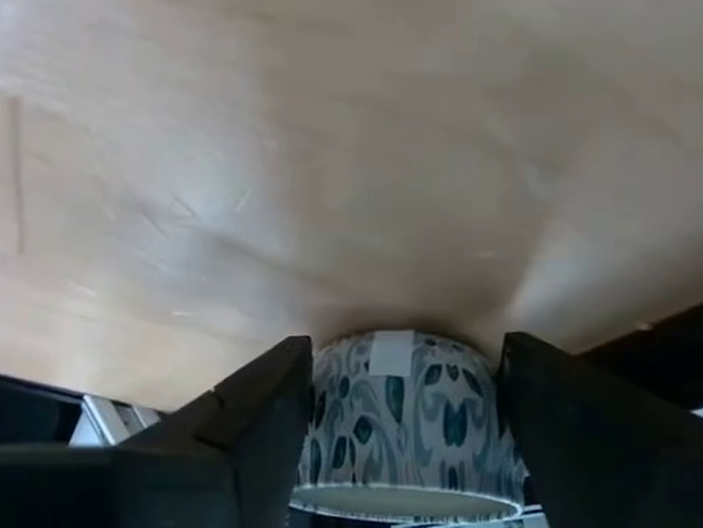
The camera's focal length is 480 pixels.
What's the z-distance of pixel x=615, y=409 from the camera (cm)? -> 7 centimeters
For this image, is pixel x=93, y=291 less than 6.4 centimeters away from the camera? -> No
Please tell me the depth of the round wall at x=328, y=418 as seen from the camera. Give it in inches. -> 4 inches
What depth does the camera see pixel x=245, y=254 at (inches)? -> 4 inches
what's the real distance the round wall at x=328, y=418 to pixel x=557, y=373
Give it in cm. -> 5 centimeters
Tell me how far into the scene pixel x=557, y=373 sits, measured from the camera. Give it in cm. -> 8 centimeters
